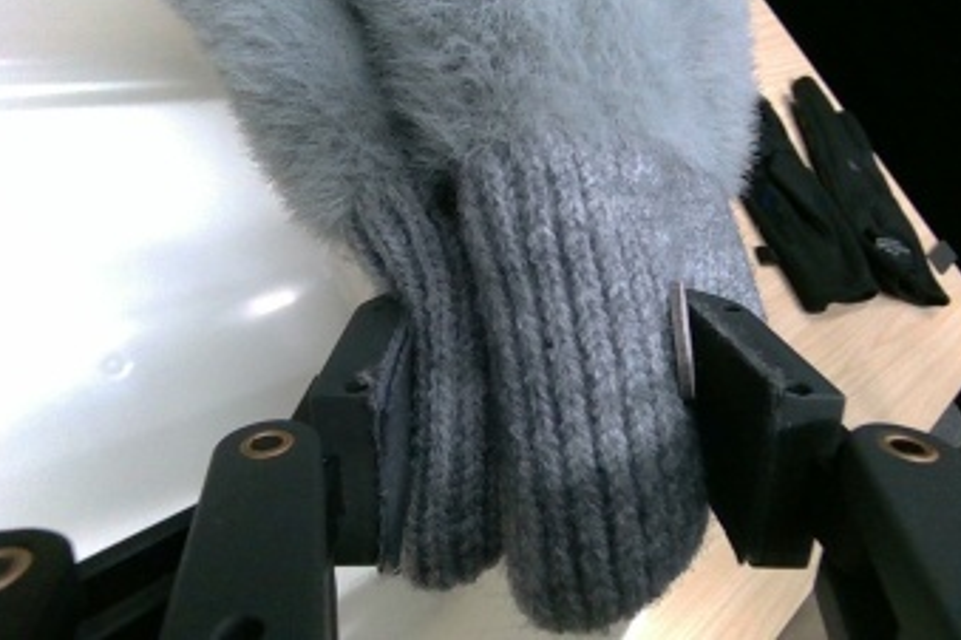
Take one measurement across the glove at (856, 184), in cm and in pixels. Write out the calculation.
True span: about 22.1 cm
Endpoints: (802, 78), (918, 305)
Span in the image = sqrt((918 - 802)^2 + (305 - 78)^2) = 255 px
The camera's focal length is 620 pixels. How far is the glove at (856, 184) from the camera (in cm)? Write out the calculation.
Depth = focal length * true span / span in the image = 620 * 22.1 / 255 = 53.7 cm
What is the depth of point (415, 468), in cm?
8.2
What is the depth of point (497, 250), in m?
0.084
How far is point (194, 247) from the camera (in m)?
0.235
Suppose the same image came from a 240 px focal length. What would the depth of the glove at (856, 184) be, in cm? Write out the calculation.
Depth = focal length * true span / span in the image = 240 * 22.1 / 255 = 20.8 cm
